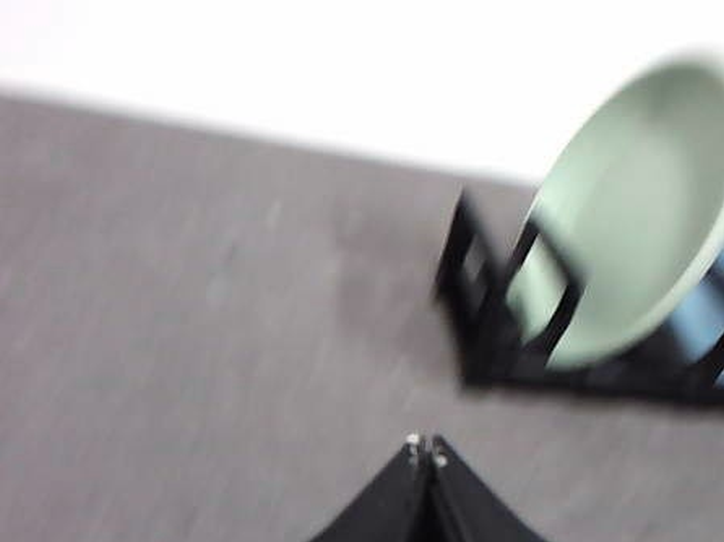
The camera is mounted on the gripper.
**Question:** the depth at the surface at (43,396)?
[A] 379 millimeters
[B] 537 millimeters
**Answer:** [A] 379 millimeters

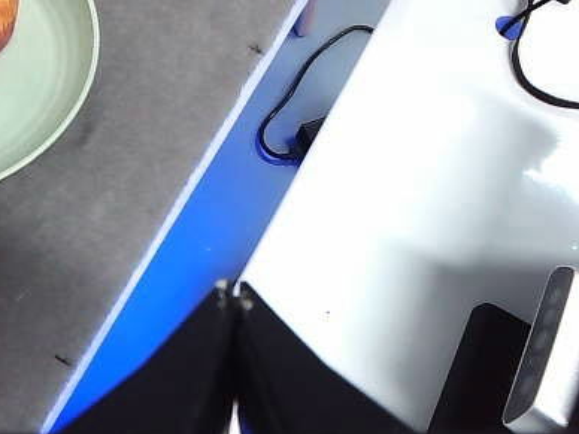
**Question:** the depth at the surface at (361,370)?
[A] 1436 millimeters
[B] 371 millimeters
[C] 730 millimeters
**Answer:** [B] 371 millimeters

